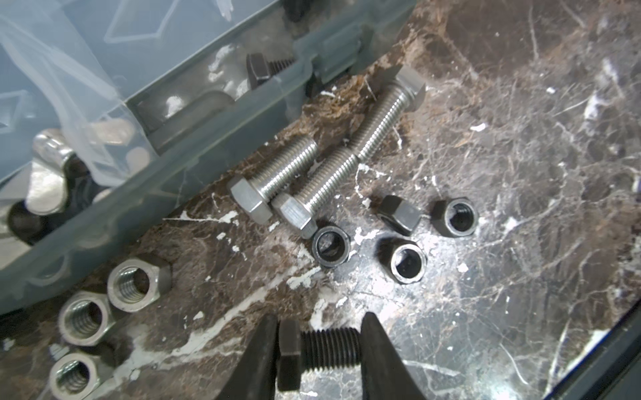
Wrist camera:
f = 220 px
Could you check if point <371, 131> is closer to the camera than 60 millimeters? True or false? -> false
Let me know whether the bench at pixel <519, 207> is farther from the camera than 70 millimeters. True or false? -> true
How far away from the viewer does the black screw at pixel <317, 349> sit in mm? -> 86
